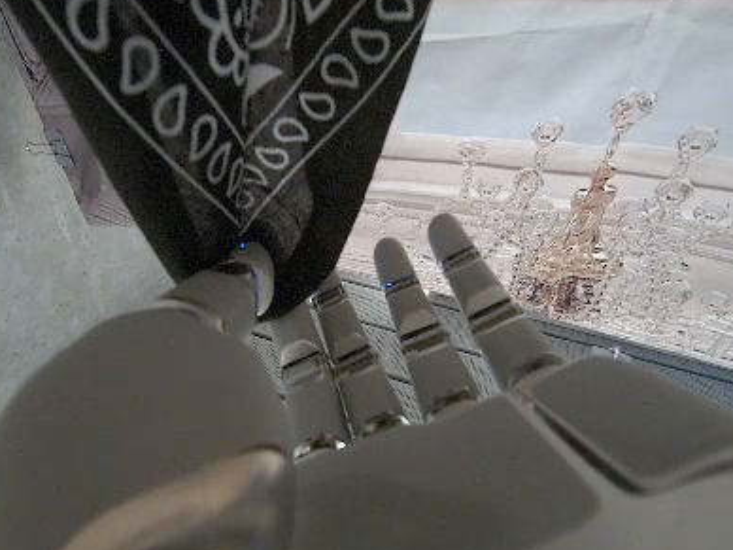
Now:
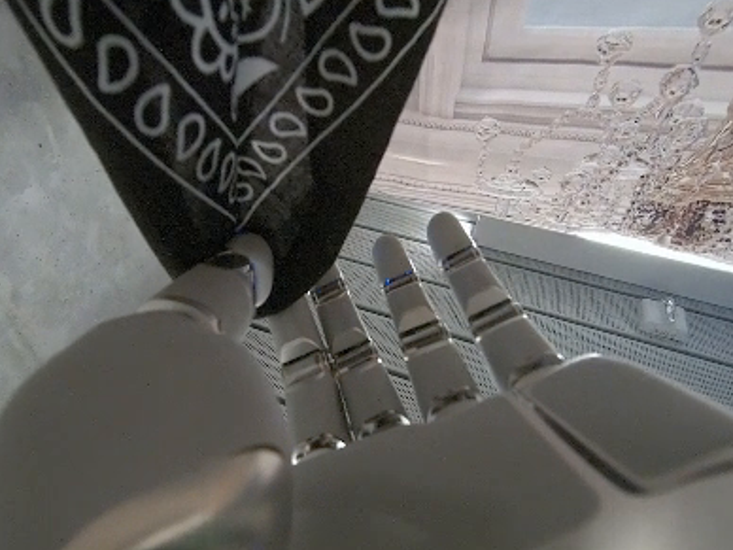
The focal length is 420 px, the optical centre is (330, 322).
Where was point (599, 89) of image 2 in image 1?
[467, 184]
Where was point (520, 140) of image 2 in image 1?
[411, 222]
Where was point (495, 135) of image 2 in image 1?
[390, 216]
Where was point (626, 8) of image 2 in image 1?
[475, 123]
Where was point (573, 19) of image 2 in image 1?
[436, 129]
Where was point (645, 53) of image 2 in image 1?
[497, 158]
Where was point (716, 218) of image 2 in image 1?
[586, 291]
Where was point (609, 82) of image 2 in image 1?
[474, 178]
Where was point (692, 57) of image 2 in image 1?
[534, 163]
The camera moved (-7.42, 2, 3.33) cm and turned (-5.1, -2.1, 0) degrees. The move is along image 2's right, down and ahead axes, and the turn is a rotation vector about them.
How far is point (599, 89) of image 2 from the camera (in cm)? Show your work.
Match in image 1: (467, 184)
Lens distortion: small, but non-square pixels can throw off triangulation
Estimated depth ≈ 33.2 cm
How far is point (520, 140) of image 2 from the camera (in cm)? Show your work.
Match in image 1: (411, 222)
Lens distortion: small, but non-square pixels can throw off triangulation
Estimated depth ≈ 38.2 cm
